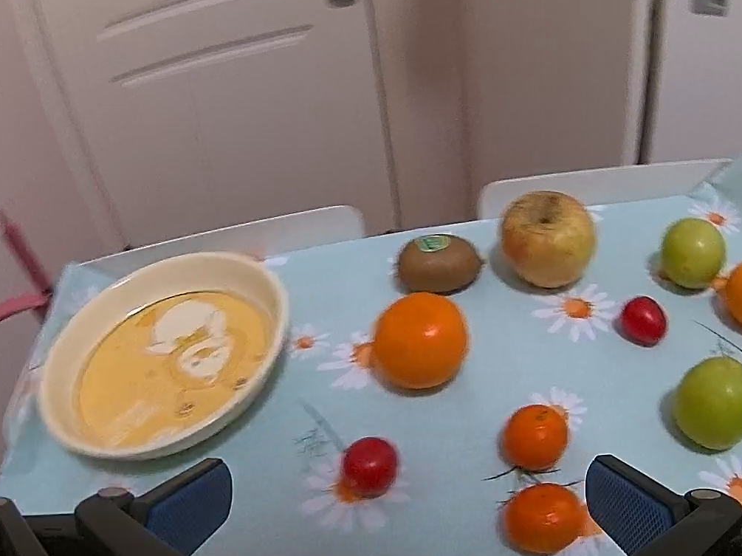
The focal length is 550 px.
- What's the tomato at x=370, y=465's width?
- 3.2 cm
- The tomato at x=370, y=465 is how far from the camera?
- 28.8 cm
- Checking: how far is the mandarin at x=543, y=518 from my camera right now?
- 24.8 cm
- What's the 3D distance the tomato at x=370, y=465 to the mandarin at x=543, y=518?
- 9.6 cm
